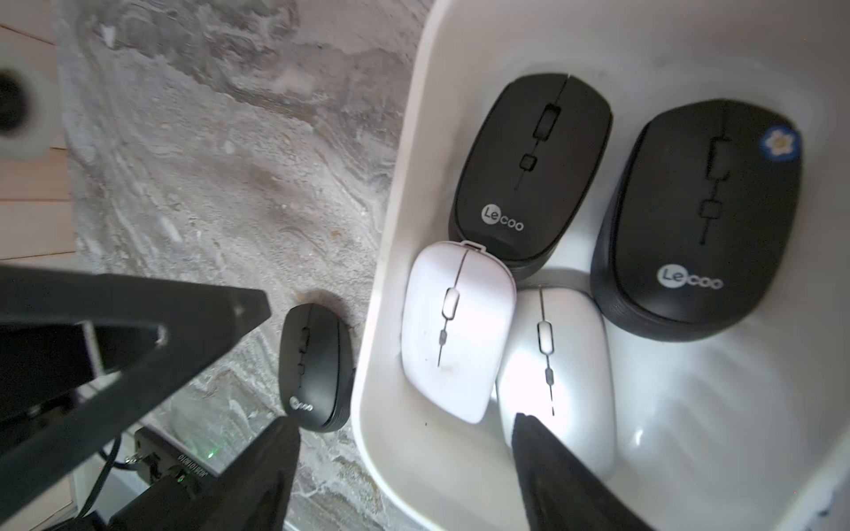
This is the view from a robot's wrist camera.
How far are the fingers' ends from the white mouse at x=455, y=330, in centimetres? Answer: Something like 6.4 centimetres.
The gripper must shift which way to line up with the black mouse at x=314, y=367, left or right? Answer: The answer is left.
What is the projected distance from the fingertips to the black mouse at x=314, y=367 along the approach direction, in centimetres? Answer: The black mouse at x=314, y=367: 9.8 centimetres.
